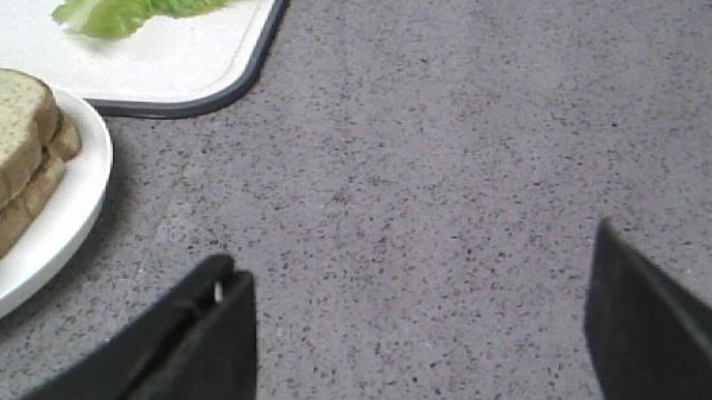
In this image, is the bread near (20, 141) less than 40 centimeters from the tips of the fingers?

Yes

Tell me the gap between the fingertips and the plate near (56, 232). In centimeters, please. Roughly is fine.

Right now, the plate near (56, 232) is 27 centimeters from the gripper tips.

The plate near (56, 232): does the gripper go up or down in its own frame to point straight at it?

In gripper coordinates, pointing straight at the plate near (56, 232) requires the gripper to move down.

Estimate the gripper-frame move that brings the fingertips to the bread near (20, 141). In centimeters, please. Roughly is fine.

The hand-frame displacement from the fingertips to the bread near (20, 141) is 18 centimeters left, 5 centimeters down and 20 centimeters forward.

